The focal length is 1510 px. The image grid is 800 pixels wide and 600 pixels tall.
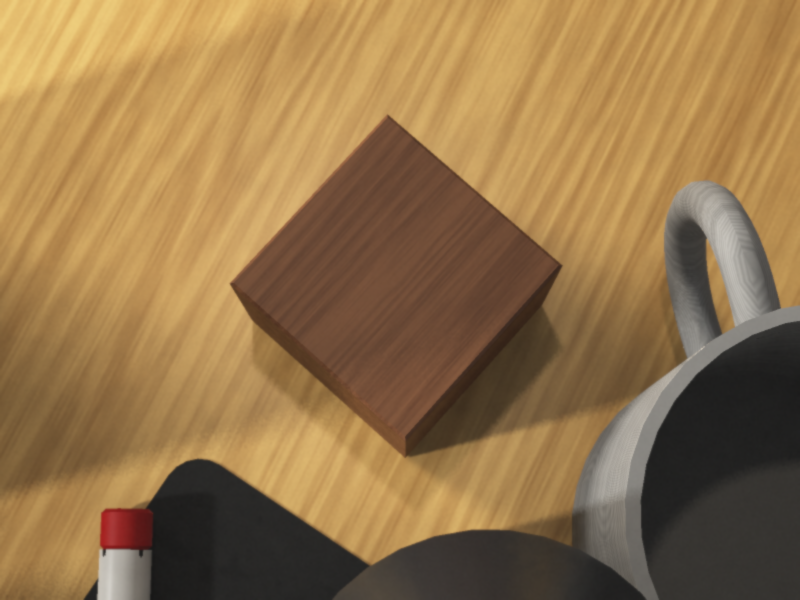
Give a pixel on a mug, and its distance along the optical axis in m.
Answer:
(710, 432), 0.383 m

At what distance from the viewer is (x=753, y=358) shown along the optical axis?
1.166 feet

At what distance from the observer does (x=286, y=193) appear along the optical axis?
39.9 centimetres

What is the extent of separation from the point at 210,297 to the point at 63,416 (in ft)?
0.158

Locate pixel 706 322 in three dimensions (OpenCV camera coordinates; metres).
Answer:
(0.074, 0.005, 0.365)

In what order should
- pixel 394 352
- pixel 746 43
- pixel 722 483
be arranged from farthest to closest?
pixel 746 43
pixel 722 483
pixel 394 352

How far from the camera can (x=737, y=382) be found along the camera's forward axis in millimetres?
386

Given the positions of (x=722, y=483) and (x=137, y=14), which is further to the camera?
(x=137, y=14)

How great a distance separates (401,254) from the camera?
341 millimetres

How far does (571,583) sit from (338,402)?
0.170 meters

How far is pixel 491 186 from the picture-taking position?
0.399 meters

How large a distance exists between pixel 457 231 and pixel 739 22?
11.7cm

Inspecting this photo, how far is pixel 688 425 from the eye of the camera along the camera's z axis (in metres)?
0.384

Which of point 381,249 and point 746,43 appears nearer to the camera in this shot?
point 381,249

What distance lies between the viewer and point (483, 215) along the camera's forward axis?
0.343 m

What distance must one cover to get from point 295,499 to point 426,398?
0.065 meters

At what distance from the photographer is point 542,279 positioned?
0.340 m

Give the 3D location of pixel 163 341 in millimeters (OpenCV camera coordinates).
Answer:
(-61, 11, 392)
